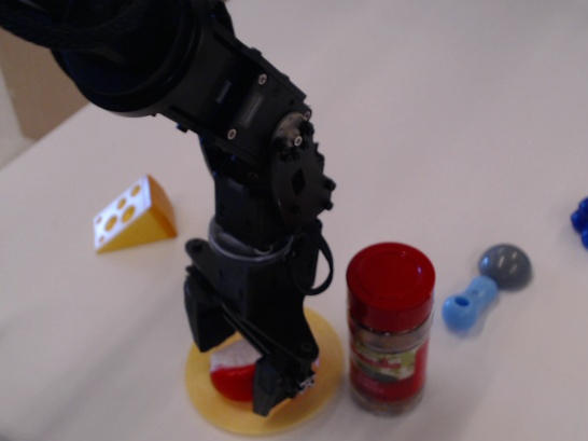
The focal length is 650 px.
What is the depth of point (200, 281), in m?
0.360
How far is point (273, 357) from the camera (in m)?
0.331
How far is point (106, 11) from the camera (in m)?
0.164
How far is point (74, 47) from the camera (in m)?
0.164
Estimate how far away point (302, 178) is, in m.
0.277
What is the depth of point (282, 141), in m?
0.249
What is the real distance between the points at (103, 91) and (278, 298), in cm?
16.8
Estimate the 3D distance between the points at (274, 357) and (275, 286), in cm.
3.7
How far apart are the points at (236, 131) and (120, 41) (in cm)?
6.3
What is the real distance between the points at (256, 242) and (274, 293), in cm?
4.5
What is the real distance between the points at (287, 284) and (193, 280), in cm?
6.2
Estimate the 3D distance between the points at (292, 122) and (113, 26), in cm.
9.4
